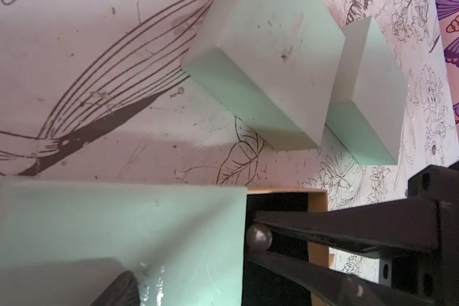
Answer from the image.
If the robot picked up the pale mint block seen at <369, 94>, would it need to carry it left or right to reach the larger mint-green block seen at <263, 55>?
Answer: left
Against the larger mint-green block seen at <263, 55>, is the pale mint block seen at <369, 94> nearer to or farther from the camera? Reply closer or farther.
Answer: farther
